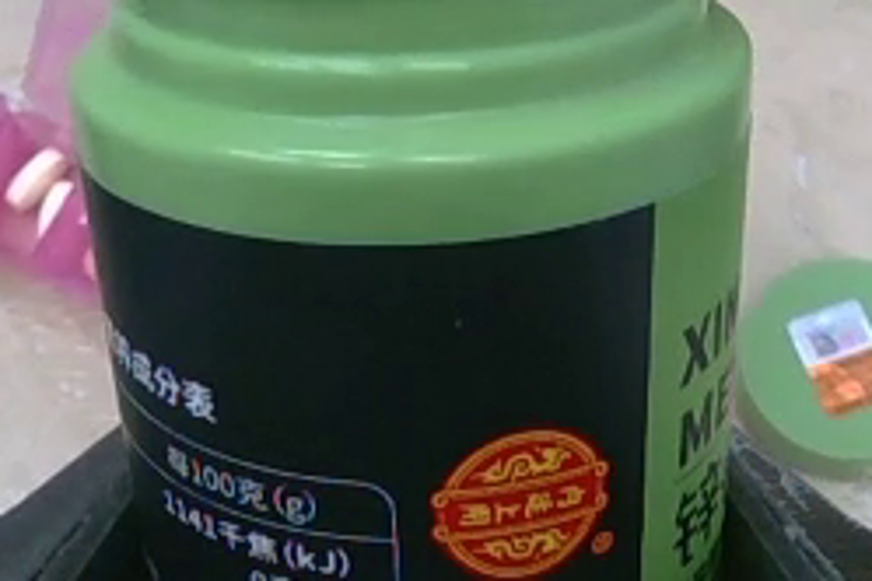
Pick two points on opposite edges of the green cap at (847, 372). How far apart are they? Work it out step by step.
Physical span ≈ 5.0 cm
Endpoints: (847, 260), (847, 474)
Span in pixels = 474 - 260 = 214 px
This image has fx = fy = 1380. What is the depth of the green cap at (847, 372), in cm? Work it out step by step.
Depth = focal length * physical span / span in pixels = 1380 * 5.0 / 214 = 32.2 cm
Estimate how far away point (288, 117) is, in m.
0.082
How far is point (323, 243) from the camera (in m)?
0.082
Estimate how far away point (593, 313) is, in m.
0.087
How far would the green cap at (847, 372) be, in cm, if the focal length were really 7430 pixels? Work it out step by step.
Depth = focal length * physical span / span in pixels = 7430 * 5.0 / 214 = 173.6 cm
